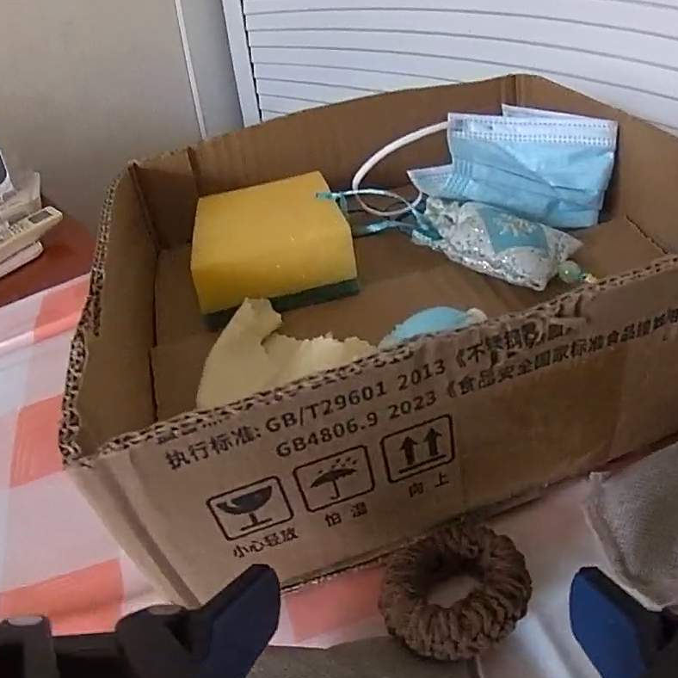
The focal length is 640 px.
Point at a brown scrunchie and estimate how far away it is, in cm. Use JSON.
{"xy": [459, 630], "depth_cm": 15.8}
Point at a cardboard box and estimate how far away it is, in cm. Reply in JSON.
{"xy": [306, 478], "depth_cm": 16.3}
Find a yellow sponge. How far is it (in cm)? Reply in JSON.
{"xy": [273, 242], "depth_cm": 25.6}
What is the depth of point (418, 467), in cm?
17.8
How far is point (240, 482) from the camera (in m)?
0.156
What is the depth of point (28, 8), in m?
0.573
